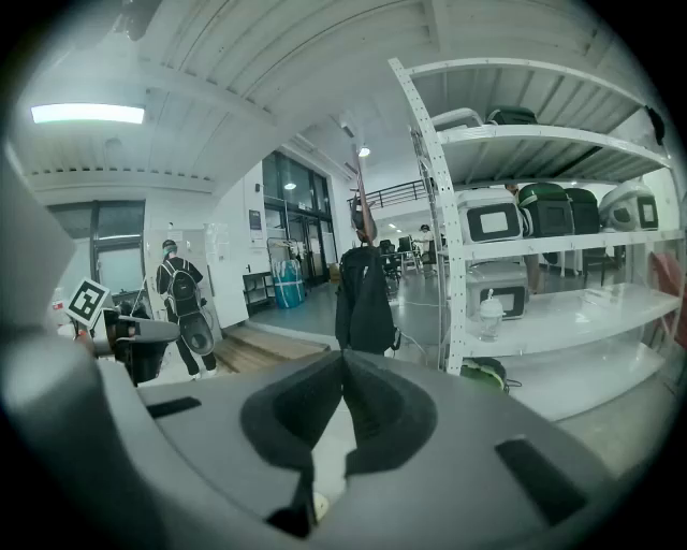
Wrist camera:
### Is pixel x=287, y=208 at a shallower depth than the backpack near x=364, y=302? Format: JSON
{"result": false}

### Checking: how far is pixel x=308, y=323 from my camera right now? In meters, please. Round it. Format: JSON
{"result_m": 2.03}

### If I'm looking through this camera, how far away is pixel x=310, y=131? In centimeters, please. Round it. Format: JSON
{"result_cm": 385}

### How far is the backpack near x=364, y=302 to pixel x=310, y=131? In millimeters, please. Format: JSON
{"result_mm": 5411}

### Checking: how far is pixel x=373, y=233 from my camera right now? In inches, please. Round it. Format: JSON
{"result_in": 34}

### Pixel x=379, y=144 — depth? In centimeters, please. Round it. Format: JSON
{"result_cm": 472}

